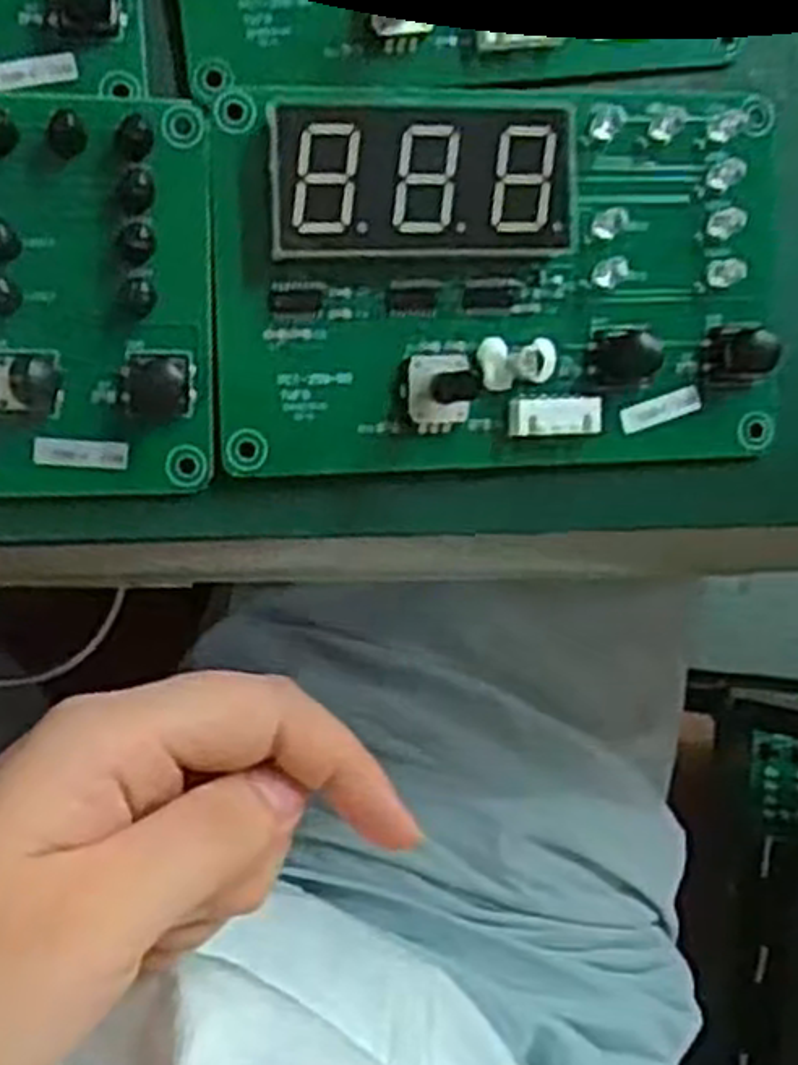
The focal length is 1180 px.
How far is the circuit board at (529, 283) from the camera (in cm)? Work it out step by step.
Opposite edges: (212, 276), (774, 276)
Physical size ≈ 11.5 cm
Apparent size = 774 - 212 = 562 px
Depth = focal length · physical size / apparent size = 1180 · 11.5 / 562 = 24.1 cm
